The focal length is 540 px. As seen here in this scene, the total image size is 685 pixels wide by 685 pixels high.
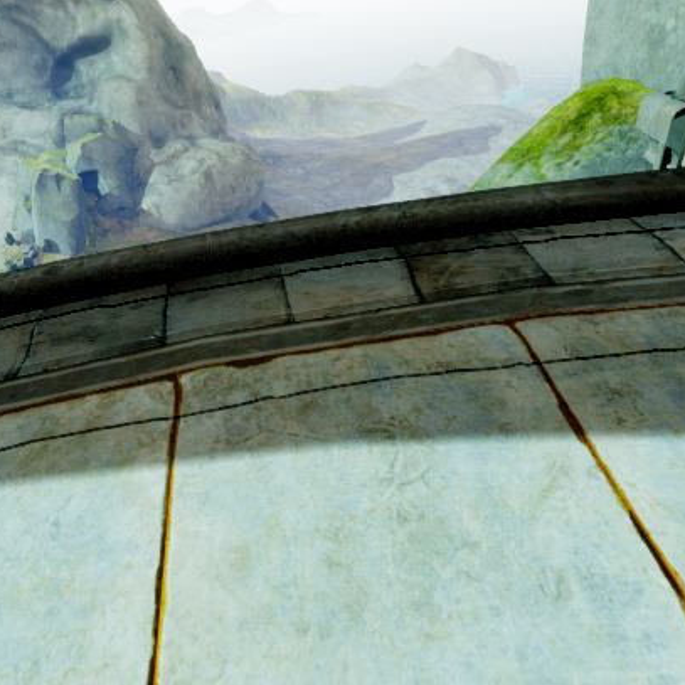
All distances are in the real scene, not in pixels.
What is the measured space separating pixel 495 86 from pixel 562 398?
9575 cm

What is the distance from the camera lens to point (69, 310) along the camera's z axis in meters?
2.03

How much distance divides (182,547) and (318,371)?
644 millimetres

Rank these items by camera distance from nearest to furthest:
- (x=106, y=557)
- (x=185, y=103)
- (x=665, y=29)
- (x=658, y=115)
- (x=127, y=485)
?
(x=106, y=557)
(x=127, y=485)
(x=658, y=115)
(x=665, y=29)
(x=185, y=103)

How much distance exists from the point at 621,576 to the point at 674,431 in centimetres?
42

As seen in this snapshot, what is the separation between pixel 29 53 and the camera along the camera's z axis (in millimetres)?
35056

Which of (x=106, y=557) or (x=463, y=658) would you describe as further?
(x=106, y=557)

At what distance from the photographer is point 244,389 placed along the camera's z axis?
4.78 ft

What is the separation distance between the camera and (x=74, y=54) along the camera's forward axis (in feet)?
116

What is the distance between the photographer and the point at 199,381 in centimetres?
152

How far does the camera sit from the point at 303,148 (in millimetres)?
59953

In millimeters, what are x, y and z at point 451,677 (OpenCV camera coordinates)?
(164, 502, 754)

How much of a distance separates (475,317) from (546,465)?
2.12ft

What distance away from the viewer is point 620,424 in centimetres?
120

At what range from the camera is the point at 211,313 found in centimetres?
188

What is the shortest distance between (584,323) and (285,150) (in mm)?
57389

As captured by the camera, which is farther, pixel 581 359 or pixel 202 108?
pixel 202 108

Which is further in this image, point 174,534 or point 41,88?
point 41,88

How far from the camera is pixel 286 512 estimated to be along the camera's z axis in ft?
3.48

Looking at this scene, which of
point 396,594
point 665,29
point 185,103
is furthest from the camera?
point 185,103

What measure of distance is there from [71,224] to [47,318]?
30.8 metres

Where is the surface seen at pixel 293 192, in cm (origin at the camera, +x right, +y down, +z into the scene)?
(-398, -1146, 4436)

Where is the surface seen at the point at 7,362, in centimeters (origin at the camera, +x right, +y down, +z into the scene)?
(-111, 7, 172)
